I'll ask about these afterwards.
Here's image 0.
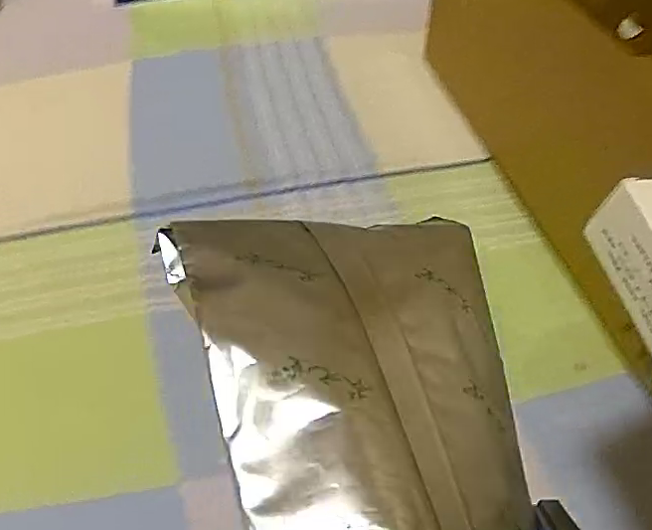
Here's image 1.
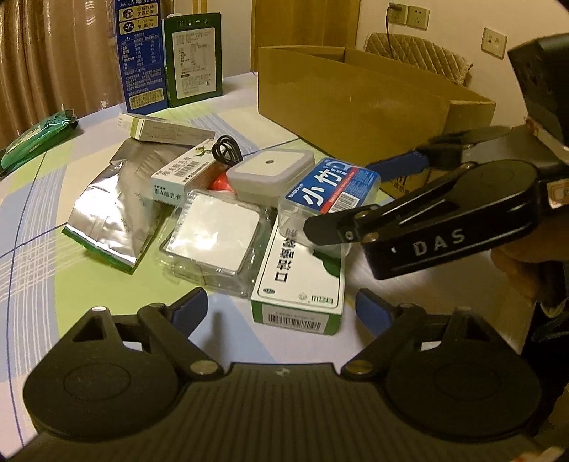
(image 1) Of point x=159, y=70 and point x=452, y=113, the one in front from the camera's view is point x=452, y=113.
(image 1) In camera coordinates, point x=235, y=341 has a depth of 15.9 cm.
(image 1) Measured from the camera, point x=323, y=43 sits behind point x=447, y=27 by 23.1 cm.
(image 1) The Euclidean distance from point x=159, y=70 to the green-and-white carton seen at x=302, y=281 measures 49.0 cm.
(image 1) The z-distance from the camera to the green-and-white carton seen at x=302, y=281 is 16.0 cm.
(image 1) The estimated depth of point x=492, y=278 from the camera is 19.8 cm.
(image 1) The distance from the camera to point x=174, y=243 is 18.0 cm.
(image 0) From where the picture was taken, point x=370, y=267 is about 13.7 cm away.
